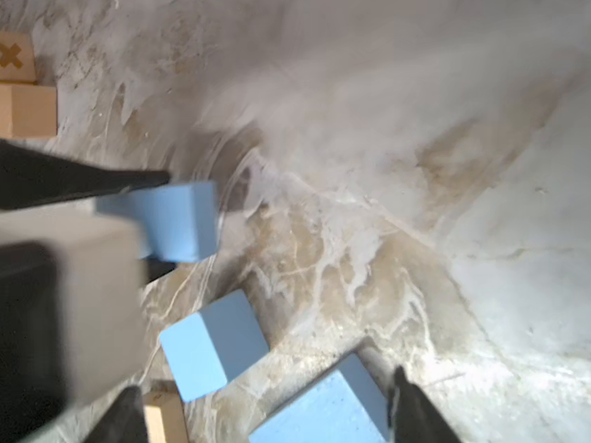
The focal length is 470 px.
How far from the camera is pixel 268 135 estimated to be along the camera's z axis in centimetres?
20.5

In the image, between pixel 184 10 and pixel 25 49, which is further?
pixel 25 49

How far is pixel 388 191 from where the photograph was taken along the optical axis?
181 millimetres

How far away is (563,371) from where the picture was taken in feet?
0.534

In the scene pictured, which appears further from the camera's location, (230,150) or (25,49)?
(25,49)

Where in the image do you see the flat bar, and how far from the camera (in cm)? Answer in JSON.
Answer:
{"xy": [319, 434], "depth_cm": 19.8}

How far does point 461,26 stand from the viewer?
157 mm

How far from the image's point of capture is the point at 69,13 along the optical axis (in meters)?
0.264

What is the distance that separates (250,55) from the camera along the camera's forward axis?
0.203m

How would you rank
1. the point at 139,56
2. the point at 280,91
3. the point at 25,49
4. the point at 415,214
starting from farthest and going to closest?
the point at 25,49 → the point at 139,56 → the point at 280,91 → the point at 415,214

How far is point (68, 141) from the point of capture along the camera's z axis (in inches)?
11.14

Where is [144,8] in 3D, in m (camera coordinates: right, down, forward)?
(-0.080, -0.104, 0.232)

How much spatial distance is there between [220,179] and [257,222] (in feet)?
0.089

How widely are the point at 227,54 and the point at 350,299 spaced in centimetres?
11.3

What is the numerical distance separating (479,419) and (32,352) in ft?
0.500

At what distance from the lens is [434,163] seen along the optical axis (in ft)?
0.559

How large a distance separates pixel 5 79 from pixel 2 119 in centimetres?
2.9

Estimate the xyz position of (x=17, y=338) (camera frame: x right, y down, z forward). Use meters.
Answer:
(-0.044, 0.017, 0.076)
